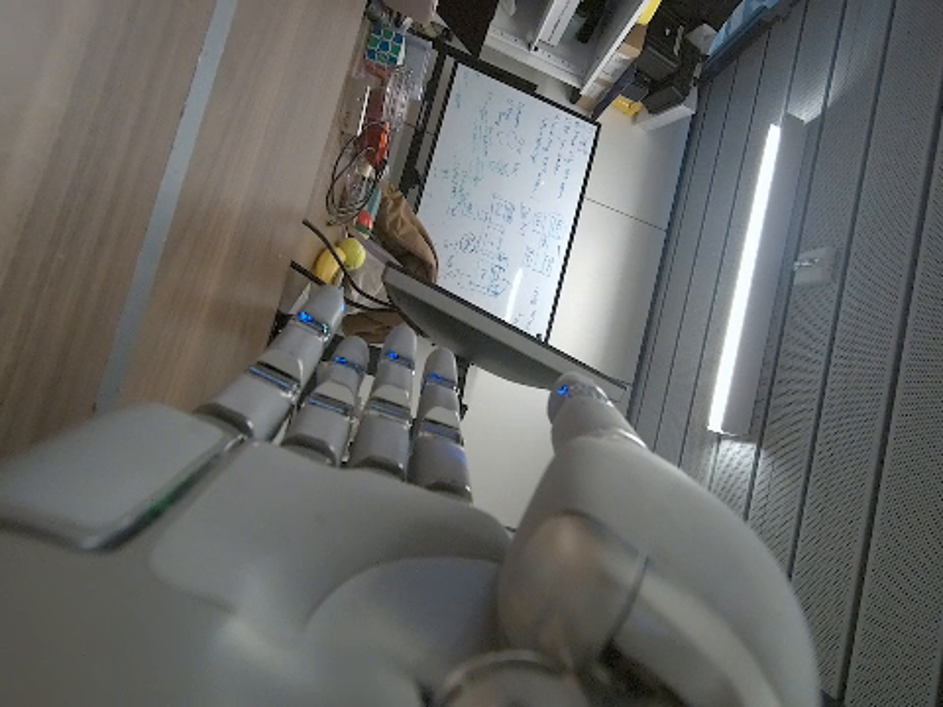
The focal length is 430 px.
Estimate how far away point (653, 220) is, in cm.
258.2
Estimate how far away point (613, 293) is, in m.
2.529
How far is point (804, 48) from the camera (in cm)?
196.0
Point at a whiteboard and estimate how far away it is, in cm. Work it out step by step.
Position in the image: (501, 197)
Edge pixels: (424, 182), (577, 221)
Span in pixels = √((577 - 424)² + (221 - 182)²) = 158 px
Actual span ≈ 75.2 cm
Distance from the camera = focal length · actual span / span in pixels = 430 · 75.2 / 158 = 204.7 cm
